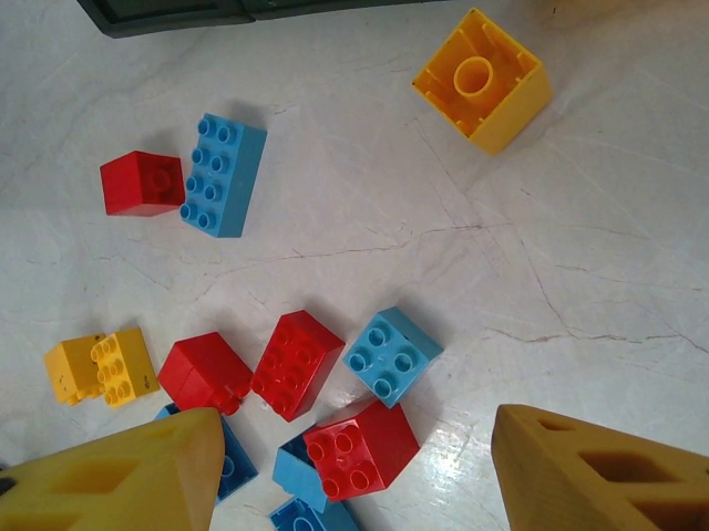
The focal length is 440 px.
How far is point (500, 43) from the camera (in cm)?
14.2
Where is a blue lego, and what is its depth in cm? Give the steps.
Location: (227, 152)
Opposite edges: (206, 233), (234, 121)
Apparent size = sqrt((234 - 206)^2 + (233 - 121)^2) = 115 px
True size ≈ 6.3 cm
Depth = focal length * true size / apparent size = 440 * 6.3 / 115 = 24.1 cm
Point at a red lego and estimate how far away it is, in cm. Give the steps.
Location: (299, 358)
Opposite edges: (272, 406), (317, 321)
Apparent size = sqrt((317 - 272)^2 + (406 - 321)^2) = 96 px
True size ≈ 4.9 cm
Depth = focal length * true size / apparent size = 440 * 4.9 / 96 = 22.5 cm
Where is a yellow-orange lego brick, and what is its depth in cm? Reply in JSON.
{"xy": [489, 85], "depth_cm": 14.4}
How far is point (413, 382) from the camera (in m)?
0.192
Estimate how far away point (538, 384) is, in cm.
18.1
